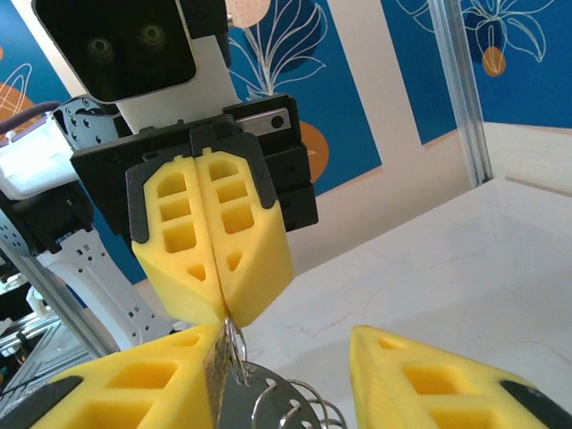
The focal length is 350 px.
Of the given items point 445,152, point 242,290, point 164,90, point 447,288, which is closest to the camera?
point 242,290

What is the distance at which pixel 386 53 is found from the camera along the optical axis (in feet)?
2.50

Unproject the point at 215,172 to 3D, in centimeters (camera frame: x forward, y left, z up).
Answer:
(13.3, 2.6, 1.6)

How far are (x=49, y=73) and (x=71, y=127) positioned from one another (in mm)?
521

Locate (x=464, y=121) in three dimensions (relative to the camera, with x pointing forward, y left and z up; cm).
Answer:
(82.7, -42.7, 22.2)

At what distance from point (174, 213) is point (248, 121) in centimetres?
6.2

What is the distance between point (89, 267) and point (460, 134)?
0.83m

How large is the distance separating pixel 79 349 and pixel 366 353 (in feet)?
3.38

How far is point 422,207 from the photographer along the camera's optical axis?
2.920ft

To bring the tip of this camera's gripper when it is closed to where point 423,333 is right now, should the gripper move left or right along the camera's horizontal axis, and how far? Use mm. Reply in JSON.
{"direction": "right", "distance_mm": 205}

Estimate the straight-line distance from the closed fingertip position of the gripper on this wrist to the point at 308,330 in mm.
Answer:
560

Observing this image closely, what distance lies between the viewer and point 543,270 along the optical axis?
529mm

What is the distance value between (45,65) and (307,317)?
0.68m

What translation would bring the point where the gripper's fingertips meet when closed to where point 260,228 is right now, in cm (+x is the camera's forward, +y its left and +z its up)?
(1.8, 0.9, 2.9)

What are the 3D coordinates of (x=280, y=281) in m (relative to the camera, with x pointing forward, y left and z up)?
(0.120, 0.001, -0.023)

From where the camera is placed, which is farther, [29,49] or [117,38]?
[29,49]

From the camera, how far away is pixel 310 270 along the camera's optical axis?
79.8 centimetres

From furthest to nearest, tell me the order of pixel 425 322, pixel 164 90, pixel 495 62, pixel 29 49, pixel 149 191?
pixel 495 62 > pixel 29 49 > pixel 425 322 > pixel 164 90 > pixel 149 191

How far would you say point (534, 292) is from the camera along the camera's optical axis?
0.50 m

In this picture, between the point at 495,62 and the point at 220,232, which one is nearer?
the point at 220,232

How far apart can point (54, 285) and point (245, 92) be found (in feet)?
1.90

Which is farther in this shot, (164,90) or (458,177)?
(458,177)

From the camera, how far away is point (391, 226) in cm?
88.8

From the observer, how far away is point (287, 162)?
17.1 cm

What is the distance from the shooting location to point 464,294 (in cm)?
55.2

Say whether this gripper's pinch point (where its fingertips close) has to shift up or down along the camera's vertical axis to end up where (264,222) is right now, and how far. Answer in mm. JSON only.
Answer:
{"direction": "up", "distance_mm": 31}

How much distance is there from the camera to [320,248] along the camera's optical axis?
86.4 cm
